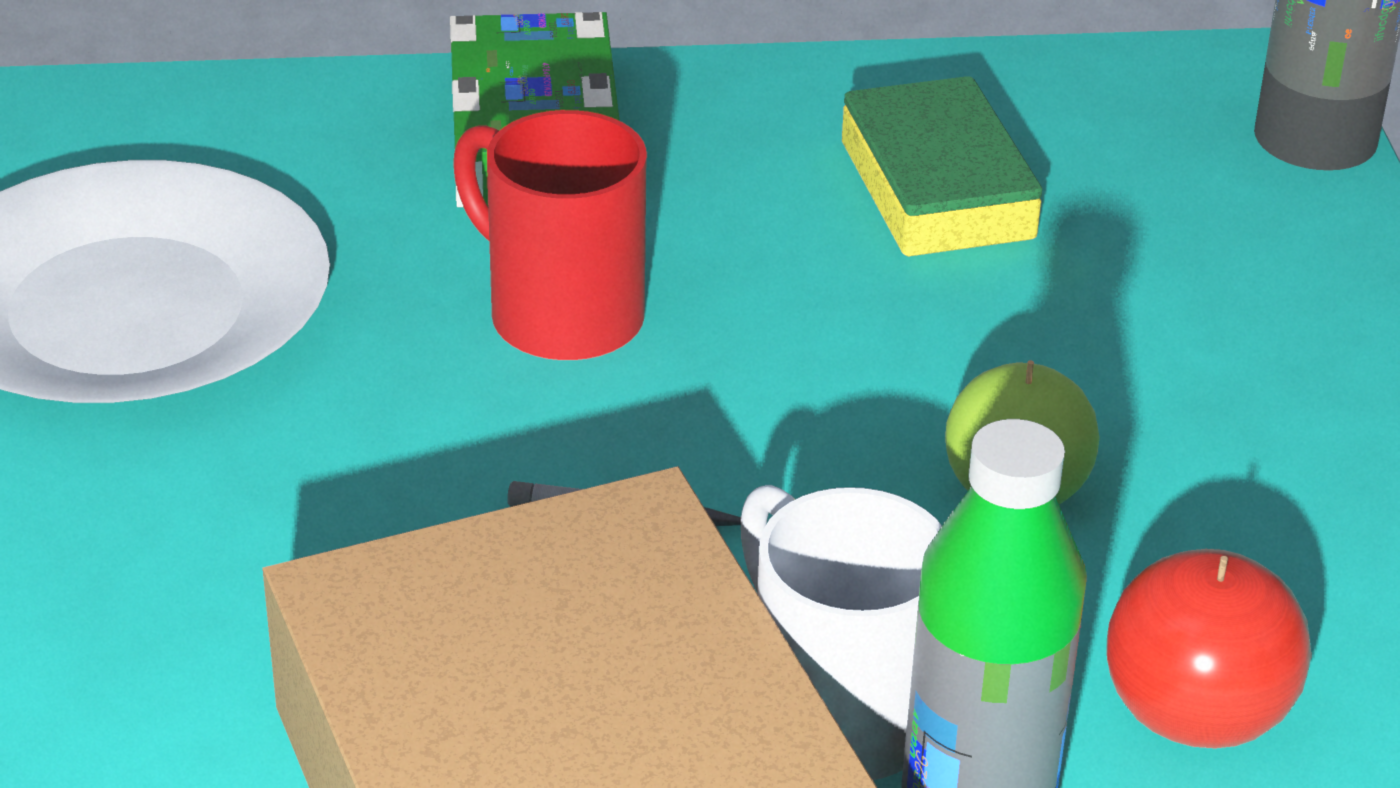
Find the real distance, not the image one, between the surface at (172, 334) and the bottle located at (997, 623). Measured point to point, the surface at (172, 334) and the bottle located at (997, 623) are 46 cm apart.
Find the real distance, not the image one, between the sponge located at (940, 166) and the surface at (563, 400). Measured point to point, the sponge located at (940, 166) and the surface at (563, 400) are 22 cm apart.
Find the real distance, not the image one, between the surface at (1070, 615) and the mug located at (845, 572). Measured point to point, the surface at (1070, 615) and the mug located at (845, 572) are 14 cm apart.
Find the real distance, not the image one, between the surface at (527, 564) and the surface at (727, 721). Measured point to point, the surface at (527, 564) and the surface at (727, 721) are 11 cm apart.
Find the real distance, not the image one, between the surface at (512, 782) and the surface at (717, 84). Measured point to point, the surface at (512, 782) and the surface at (717, 84) are 56 cm apart.
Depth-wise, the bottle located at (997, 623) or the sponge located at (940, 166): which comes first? Between the bottle located at (997, 623) and the sponge located at (940, 166), the one closer to the camera is the bottle.
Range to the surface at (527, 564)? The surface at (527, 564) lies at roughly 104 cm from the camera.
